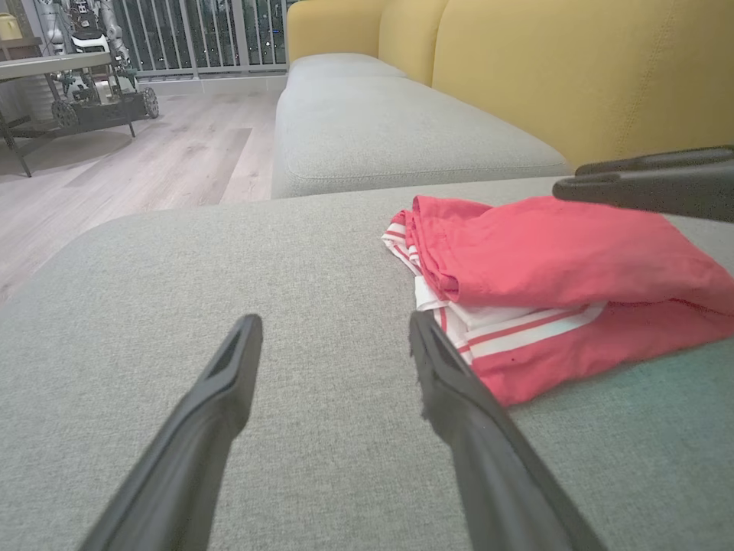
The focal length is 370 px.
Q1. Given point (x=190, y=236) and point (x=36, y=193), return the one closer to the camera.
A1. Pretty sure it's point (x=190, y=236).

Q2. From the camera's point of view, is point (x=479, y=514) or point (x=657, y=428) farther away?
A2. Point (x=657, y=428) is further away.

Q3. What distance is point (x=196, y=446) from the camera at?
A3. It's 63 mm away.

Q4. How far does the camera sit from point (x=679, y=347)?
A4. Roughly 240 mm from the viewpoint.

